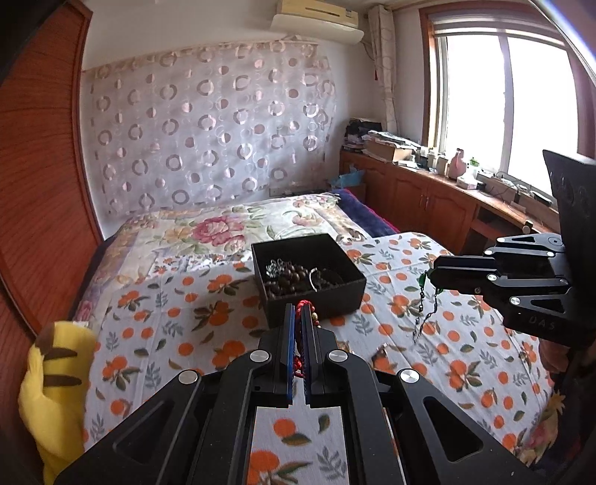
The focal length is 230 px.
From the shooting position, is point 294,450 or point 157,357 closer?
point 294,450

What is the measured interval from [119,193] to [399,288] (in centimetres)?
221.5

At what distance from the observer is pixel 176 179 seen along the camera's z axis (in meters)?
1.735

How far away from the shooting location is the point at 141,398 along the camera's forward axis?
0.571 feet

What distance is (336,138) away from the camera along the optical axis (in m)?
2.088

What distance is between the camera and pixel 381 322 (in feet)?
0.948

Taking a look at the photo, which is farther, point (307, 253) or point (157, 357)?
point (307, 253)

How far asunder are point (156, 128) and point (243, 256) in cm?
154.3

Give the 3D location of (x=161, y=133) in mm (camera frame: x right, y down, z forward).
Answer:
(-1135, -1009, 1480)

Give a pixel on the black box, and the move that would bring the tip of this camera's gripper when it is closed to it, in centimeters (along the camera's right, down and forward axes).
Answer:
[309,274], offset (1.6, -0.7, 18.0)

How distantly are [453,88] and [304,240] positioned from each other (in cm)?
211.9

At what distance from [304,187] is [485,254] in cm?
214.8

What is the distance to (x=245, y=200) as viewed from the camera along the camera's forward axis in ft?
6.877

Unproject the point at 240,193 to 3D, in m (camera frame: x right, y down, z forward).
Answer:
(-0.535, -0.565, 2.043)

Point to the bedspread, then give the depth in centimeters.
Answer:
[149, 335], 25.2 centimeters

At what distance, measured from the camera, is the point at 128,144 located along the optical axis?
4.563ft

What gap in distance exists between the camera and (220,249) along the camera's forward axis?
96.0cm

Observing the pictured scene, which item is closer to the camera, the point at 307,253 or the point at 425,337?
the point at 425,337

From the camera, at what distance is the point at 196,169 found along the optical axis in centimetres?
177.3
